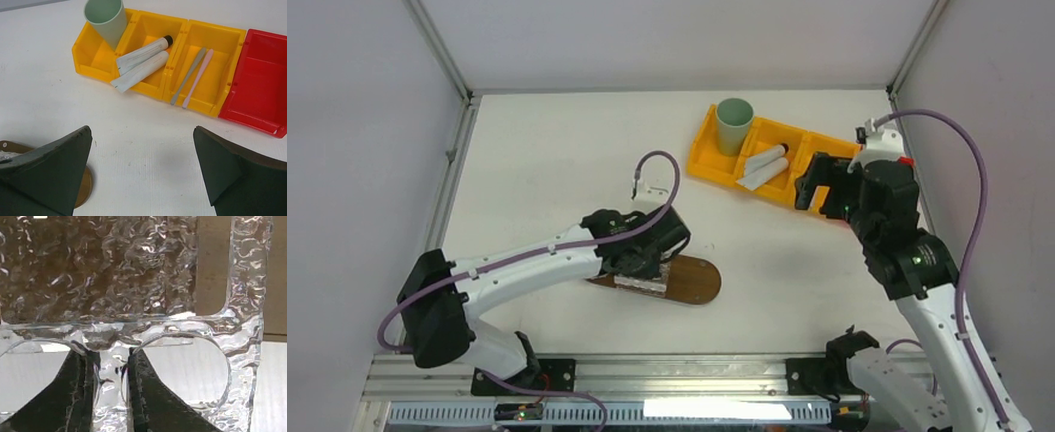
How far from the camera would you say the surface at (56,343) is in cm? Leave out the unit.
13.4
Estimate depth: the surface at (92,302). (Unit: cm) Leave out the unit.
13.1
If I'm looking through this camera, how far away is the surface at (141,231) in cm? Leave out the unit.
12.4
